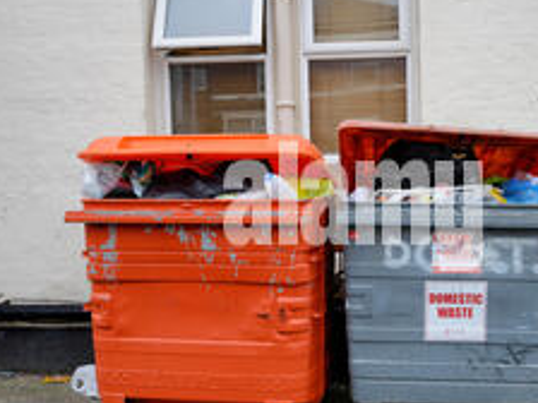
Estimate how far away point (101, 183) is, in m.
2.832
